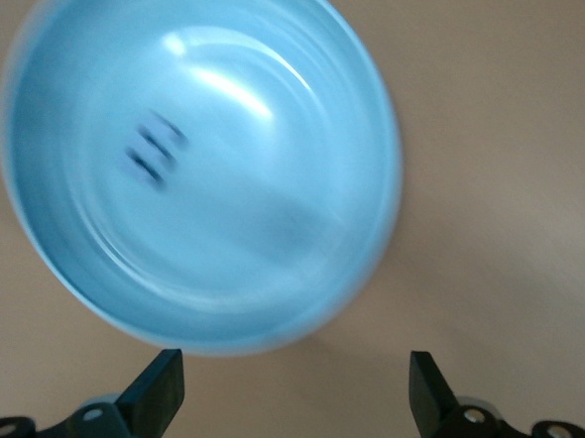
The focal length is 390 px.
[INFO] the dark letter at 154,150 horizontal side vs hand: Left.
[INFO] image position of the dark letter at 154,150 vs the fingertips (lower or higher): Higher.
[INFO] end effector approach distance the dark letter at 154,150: 50 millimeters.
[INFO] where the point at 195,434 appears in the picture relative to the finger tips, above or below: Below.
